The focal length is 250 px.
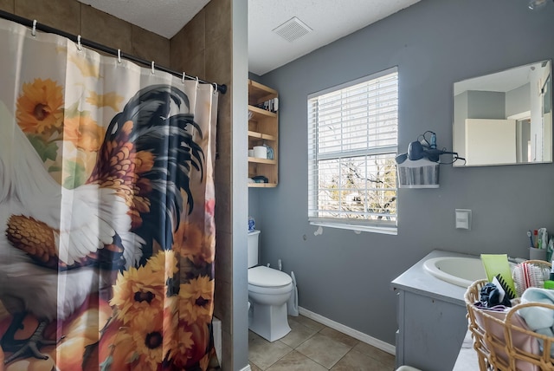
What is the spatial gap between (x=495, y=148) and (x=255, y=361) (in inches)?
79.4

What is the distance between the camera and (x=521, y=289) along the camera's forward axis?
0.60 m

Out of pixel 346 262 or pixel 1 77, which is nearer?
pixel 1 77

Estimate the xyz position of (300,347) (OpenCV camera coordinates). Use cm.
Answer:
(18, 122, 191)

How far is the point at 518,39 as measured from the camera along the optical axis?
1.39 m

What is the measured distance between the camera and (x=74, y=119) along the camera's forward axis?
1.04 meters

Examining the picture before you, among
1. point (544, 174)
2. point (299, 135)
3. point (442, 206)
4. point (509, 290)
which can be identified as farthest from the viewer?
point (299, 135)

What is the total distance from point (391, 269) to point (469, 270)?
50 cm

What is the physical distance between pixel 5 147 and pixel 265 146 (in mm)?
1817

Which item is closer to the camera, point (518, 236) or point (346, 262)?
point (518, 236)

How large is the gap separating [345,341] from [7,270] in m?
2.07

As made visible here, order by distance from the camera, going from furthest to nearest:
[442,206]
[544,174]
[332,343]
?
[332,343]
[442,206]
[544,174]

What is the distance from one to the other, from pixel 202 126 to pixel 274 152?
1.21 m

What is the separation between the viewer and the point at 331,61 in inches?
86.4

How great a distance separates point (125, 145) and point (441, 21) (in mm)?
2028

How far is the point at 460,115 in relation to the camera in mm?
1548

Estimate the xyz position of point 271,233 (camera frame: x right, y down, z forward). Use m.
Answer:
(-0.06, 0.50, 2.65)

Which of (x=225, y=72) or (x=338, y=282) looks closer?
(x=225, y=72)

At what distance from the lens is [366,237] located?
1.97 metres

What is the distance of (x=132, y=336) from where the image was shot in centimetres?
122

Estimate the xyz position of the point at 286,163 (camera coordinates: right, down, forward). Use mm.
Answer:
(99, -220, 2516)

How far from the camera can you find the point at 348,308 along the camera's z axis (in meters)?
2.07

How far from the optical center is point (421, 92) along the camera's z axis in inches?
67.5
